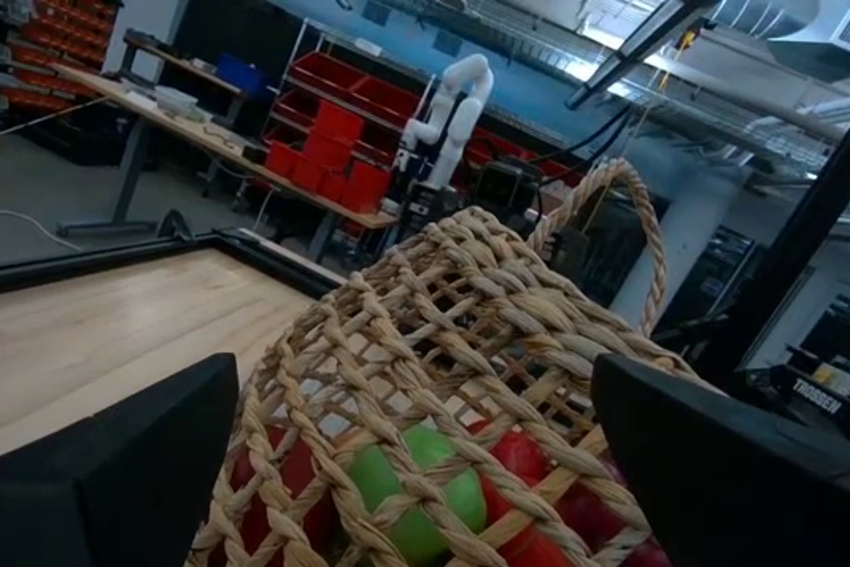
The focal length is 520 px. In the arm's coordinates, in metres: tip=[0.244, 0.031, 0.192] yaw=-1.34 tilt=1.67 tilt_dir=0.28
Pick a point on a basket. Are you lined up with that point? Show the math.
Basket: at (456, 339)
Going straight down, the gripper lands: below the image
Offset right in the image ~ 0.023 m
Offset up in the image ~ 0.078 m
Image right, in the arm's axes = (cos(yaw), sin(yaw)) = (cos(-1.34), sin(-1.34)) = (0.229, -0.973)
Image up, in the arm's axes = (-sin(yaw), cos(yaw)) = (0.973, 0.229)
Move = offset right * image right + offset up * image up = 0.023 * (0.229, -0.973) + 0.078 * (0.973, 0.229) = (0.081, -0.005) m
New position = tip + move = (0.244, 0.031) + (0.081, -0.005) = (0.325, 0.026) m
Length of the move = sqrt(0.081**2 + (-0.005)**2) = 0.081 m
Lined up (within 0.02 m)? 0.081 >= 0.02, so no
